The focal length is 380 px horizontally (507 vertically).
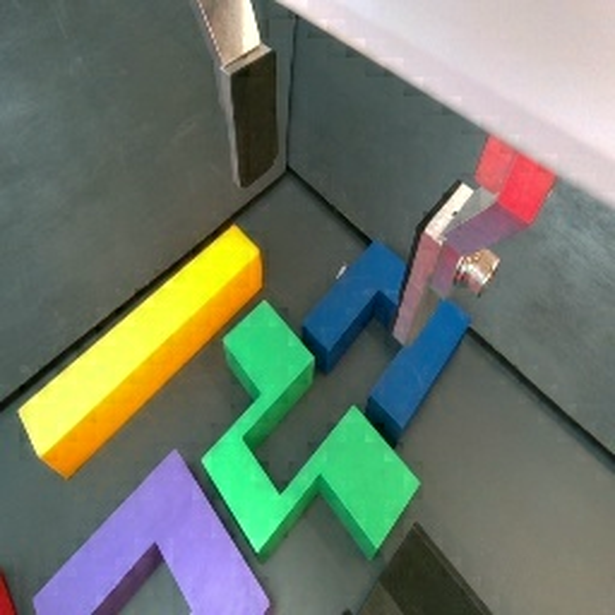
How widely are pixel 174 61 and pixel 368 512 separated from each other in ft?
1.099

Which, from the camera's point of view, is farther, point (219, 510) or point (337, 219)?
point (337, 219)

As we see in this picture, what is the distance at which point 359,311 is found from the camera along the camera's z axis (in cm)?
31.2

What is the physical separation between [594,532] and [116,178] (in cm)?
42.9

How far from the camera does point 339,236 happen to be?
392 millimetres

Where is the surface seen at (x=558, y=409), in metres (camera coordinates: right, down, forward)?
(0.210, 0.061, 0.303)

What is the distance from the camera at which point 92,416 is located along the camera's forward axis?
0.269 metres

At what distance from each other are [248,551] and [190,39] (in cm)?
34.1

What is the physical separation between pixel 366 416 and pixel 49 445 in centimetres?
22.8

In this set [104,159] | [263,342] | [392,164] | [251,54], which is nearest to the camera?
[251,54]

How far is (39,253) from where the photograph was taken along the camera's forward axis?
306 mm

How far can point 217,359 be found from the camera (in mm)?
326

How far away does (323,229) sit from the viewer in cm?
39.7

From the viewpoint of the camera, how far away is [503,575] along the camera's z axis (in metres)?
0.250

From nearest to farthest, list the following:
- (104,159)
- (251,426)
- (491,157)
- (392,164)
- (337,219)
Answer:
(491,157) < (251,426) < (104,159) < (392,164) < (337,219)

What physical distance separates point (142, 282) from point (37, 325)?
0.289ft

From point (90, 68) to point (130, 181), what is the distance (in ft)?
0.242

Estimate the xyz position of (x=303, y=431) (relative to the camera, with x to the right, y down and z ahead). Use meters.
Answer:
(0.003, 0.071, 0.296)

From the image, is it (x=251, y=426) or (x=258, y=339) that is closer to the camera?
(x=251, y=426)

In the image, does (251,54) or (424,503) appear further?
(424,503)

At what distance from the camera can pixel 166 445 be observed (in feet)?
0.954

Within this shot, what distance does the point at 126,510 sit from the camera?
0.788 feet

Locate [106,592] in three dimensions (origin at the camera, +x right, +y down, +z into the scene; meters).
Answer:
(-0.114, 0.125, 0.220)
